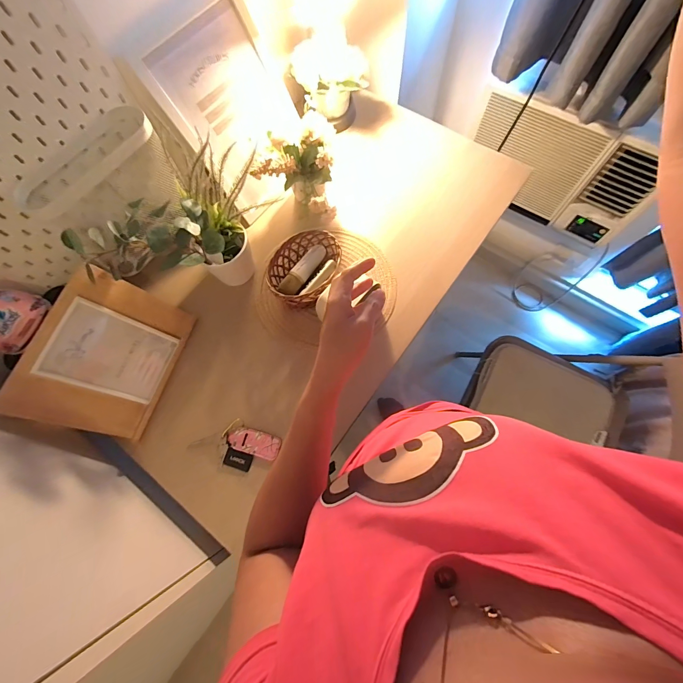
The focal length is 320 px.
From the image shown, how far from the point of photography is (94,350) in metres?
0.539

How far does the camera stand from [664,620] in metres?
0.140

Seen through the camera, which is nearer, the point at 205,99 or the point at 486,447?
the point at 486,447

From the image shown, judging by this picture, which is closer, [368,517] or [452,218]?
[368,517]

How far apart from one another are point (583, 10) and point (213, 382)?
3.412 ft

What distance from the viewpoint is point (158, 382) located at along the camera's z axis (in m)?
0.609

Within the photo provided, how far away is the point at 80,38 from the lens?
1.420ft

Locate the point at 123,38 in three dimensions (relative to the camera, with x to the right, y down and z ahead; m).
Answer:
(-0.315, -0.438, 0.469)

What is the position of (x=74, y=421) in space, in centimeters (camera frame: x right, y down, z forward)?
(-43.0, 12.9, 52.3)

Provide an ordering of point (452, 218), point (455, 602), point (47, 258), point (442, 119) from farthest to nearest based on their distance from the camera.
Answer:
point (442, 119) → point (452, 218) → point (47, 258) → point (455, 602)

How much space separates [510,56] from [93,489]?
122.9cm

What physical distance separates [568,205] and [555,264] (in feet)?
1.077

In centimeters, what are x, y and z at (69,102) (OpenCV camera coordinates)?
(-39.0, -34.2, 46.4)

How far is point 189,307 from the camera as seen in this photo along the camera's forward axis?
0.655 metres

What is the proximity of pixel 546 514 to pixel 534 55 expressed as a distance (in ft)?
3.428

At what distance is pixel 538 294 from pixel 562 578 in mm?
1419

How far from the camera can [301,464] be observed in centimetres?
34.6

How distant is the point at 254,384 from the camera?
608 mm

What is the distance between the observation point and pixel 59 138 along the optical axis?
48.0 centimetres

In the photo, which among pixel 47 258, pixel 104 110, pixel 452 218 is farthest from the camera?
pixel 452 218

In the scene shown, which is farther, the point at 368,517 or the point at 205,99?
the point at 205,99

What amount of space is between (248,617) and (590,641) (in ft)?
0.797

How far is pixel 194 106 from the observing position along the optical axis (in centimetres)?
57.1
